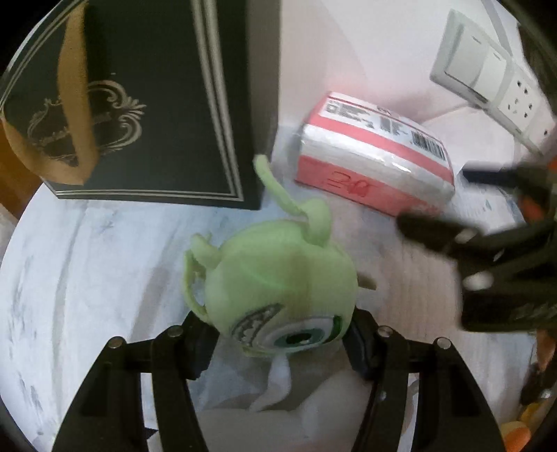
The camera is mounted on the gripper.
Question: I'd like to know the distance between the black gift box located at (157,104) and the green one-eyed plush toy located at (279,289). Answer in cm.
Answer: 10.3 centimeters or so.

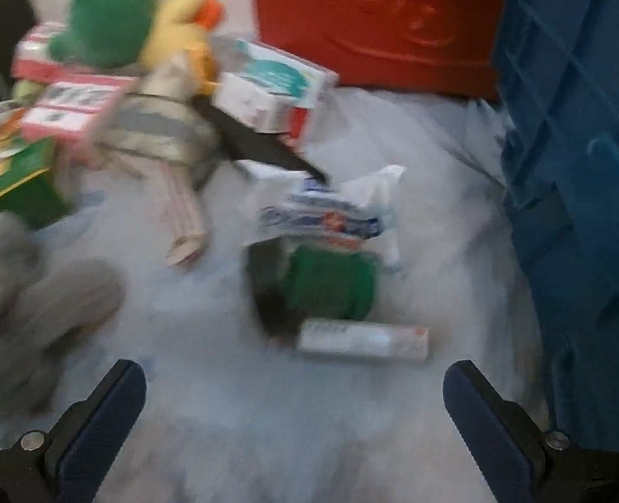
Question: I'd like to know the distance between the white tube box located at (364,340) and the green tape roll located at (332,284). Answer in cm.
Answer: 3.3 centimeters or so.

